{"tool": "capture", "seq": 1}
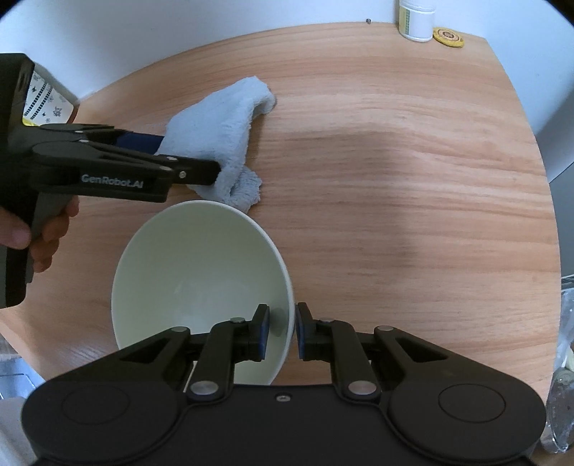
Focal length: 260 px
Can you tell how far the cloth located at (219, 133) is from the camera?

About 22.6 centimetres from the camera.

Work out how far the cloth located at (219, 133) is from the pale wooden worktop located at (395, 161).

The distance is about 16.5 centimetres.

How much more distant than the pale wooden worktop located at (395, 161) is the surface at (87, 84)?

Roughly 11.5 centimetres.

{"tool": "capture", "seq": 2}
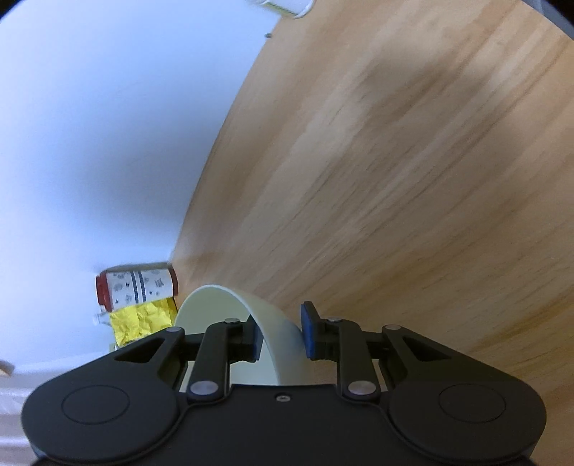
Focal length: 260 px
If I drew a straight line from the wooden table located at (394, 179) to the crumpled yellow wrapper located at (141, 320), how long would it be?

I get 64.4 centimetres.

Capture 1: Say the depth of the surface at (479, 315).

Depth: 18.2 centimetres.

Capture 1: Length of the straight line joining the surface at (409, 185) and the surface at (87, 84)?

Best guess: 57.0 centimetres.

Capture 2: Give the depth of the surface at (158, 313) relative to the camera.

Roughly 60.7 centimetres from the viewpoint.

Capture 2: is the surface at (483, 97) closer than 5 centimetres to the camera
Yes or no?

No.

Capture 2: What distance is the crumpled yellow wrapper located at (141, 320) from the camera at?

59.5 centimetres or so.

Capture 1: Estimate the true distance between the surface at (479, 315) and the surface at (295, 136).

It's about 24.6 centimetres.

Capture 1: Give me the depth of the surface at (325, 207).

23.7 centimetres from the camera.

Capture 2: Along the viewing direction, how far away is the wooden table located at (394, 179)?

The wooden table located at (394, 179) sits about 16.6 centimetres away.

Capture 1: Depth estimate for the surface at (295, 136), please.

Looks like 25.9 centimetres.

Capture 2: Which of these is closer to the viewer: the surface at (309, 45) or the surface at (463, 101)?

The surface at (463, 101) is closer.

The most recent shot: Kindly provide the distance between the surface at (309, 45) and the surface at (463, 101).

I get 15.7 centimetres.

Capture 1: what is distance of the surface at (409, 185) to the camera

Approximately 22.0 centimetres.

